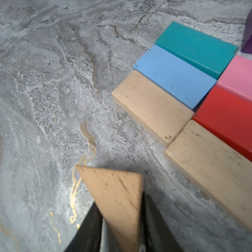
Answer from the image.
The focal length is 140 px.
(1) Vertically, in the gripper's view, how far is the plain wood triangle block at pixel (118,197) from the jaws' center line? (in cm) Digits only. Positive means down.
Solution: -1.8
